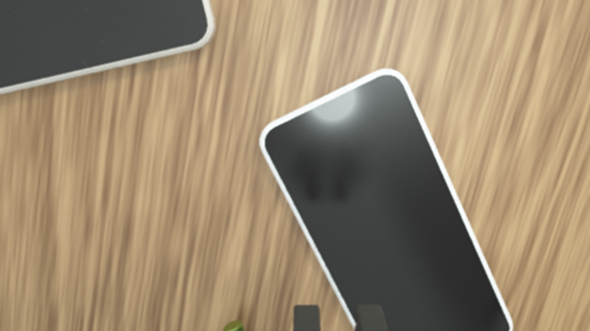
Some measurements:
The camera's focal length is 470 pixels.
In the gripper's frame of reference, is the phone @ [97, 3] up or down from the jaws' axis, and how much? Round it.
10 centimetres up.
Is the phone @ [97, 3] sitting left or right of the fingertips?
I'd say left.
Compute the x-y correction (gripper frame, no approach) needed to point the gripper at the surface at [257, 78]. Round it.
Move the gripper 3 centimetres to the left and 7 centimetres up.
What move in the plane normal to the approach direction makes the tool tip face the phone @ [388, 220] head-on? Round it.
Shift 3 centimetres to the right and 0 centimetres up.
Gripper needs to face the surface at [277, 44]. What's the shift across and up/down? Round it.
Approximately 2 centimetres to the left and 8 centimetres up.
